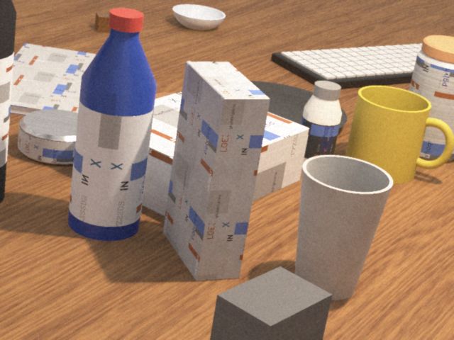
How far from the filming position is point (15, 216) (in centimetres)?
98.0

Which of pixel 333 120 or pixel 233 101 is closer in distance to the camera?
pixel 233 101

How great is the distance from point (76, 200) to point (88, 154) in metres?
0.051

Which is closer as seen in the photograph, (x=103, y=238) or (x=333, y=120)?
(x=103, y=238)

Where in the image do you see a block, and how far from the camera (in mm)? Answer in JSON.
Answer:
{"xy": [102, 23], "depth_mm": 1559}

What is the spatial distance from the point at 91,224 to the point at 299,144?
0.276 meters

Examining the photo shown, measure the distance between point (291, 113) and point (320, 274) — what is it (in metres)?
0.465

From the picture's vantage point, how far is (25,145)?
1.097 metres

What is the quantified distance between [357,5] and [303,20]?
0.209m

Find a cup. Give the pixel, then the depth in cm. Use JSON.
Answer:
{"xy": [338, 220], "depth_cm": 88.0}

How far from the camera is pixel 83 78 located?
3.024ft

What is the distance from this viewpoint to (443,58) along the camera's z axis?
3.996 feet

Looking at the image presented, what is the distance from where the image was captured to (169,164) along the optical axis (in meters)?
1.004

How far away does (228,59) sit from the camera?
1.535 metres

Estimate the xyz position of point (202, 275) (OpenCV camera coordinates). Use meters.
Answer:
(-0.022, 0.093, 0.915)

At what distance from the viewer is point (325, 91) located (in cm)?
115.2

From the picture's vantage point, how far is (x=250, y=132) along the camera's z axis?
87.0cm

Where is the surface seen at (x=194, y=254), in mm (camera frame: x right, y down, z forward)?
(-29, 75, 919)
